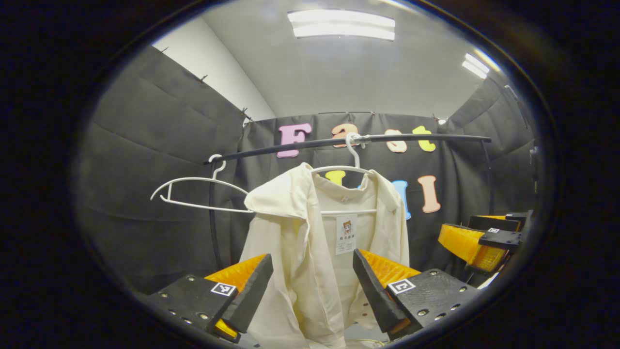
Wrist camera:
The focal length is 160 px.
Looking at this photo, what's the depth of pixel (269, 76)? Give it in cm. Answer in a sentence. Its depth is about 174.2 cm.
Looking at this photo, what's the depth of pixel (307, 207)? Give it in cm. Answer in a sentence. Its depth is about 22.7 cm.
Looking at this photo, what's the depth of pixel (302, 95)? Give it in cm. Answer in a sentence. Its depth is about 218.8 cm.
